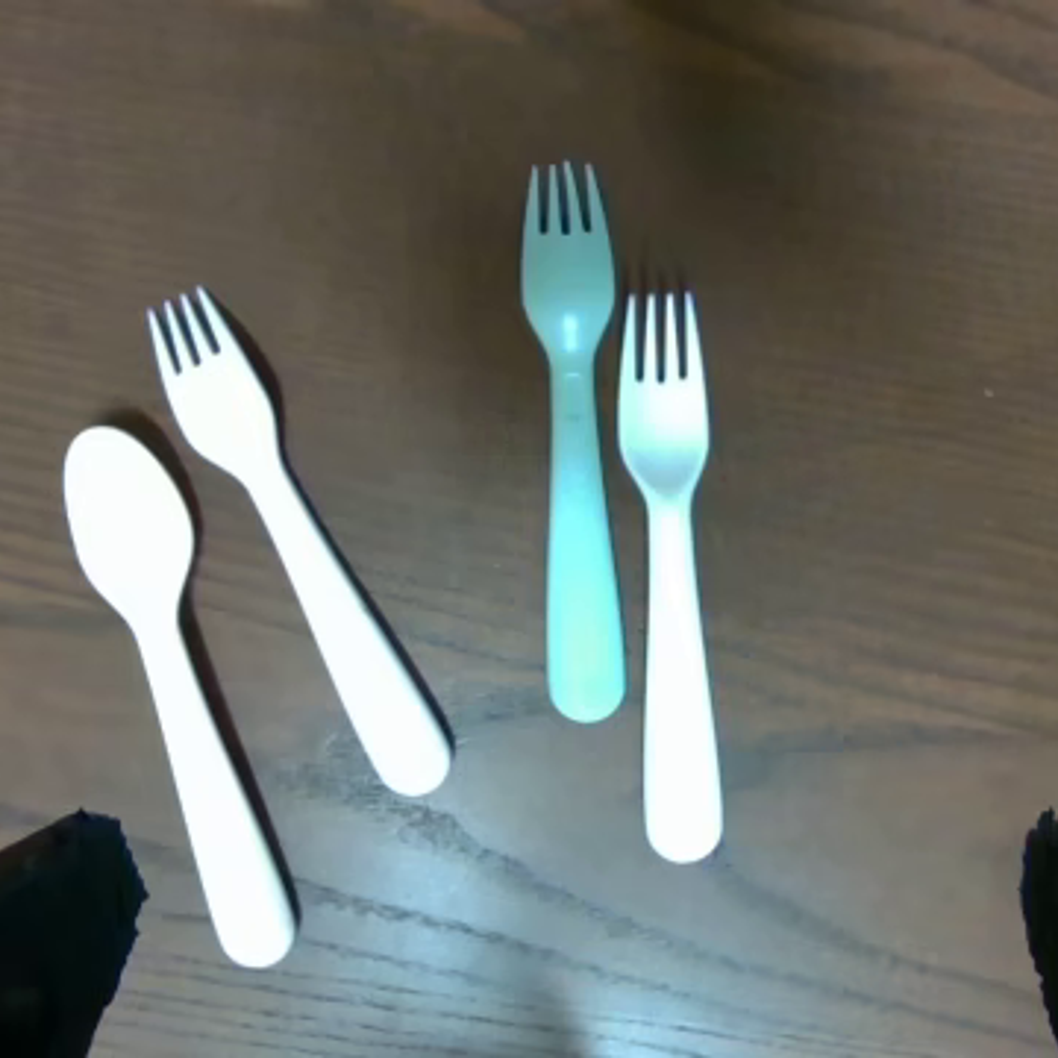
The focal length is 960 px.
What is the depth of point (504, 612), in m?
0.278
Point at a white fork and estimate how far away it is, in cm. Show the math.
Pixel: (213, 383)
Edges: (168, 303), (423, 793)
Apparent size = √((423 - 168)² + (793 - 303)²) = 552 px
True size ≈ 15.9 cm
Depth = focal length × true size / apparent size = 960 × 15.9 / 552 = 27.7 cm
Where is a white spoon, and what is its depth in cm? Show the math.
Pixel: (133, 533)
Edges: (97, 426), (276, 962)
Apparent size = √((276 - 97)² + (962 - 426)²) = 565 px
True size ≈ 16.2 cm
Depth = focal length × true size / apparent size = 960 × 16.2 / 565 = 27.5 cm
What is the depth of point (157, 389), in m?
0.276
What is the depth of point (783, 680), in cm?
28.0
